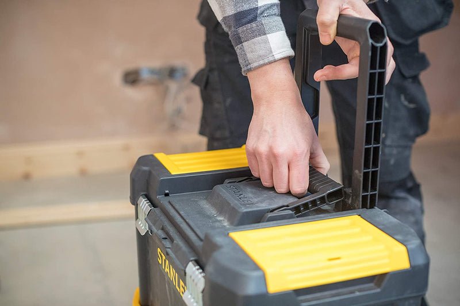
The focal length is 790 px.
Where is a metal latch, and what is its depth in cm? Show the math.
Position in the image: (142, 214)
Edges: (141, 234), (144, 195)
Span in pixels = sqrt((144 - 141)^2 + (234 - 195)^2) = 39 px
Physical span ≈ 6.0 cm
Distance = focal length * physical span / span in pixels = 790 * 6.0 / 39 = 121.5 cm
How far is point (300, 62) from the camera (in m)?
1.194
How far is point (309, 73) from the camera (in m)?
1.191
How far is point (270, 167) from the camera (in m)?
1.115
